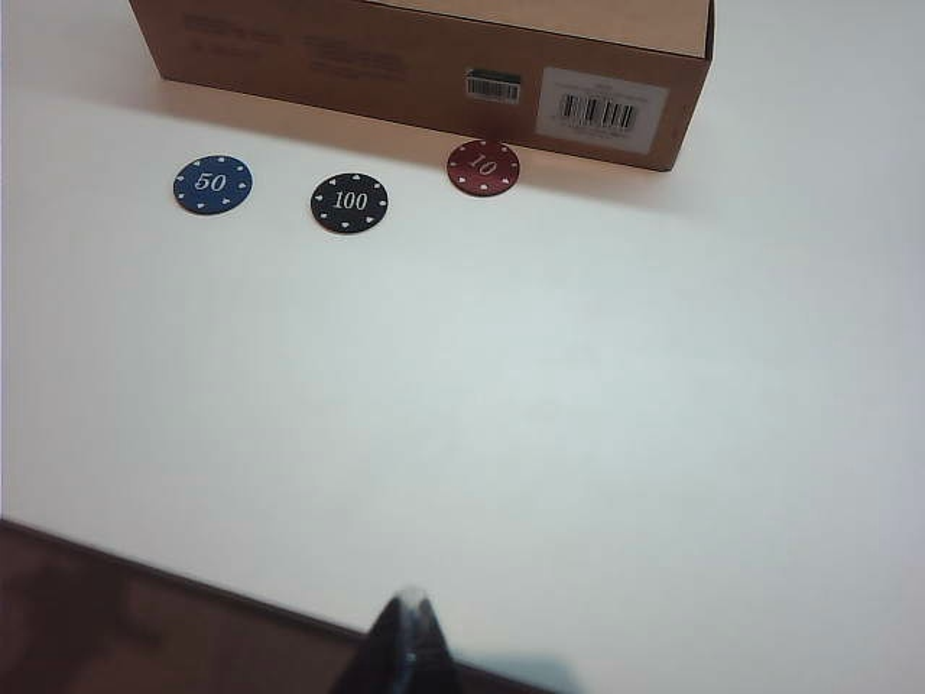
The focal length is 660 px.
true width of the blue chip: 39 mm
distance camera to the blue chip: 334 mm
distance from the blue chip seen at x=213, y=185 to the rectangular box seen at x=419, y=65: 120 mm
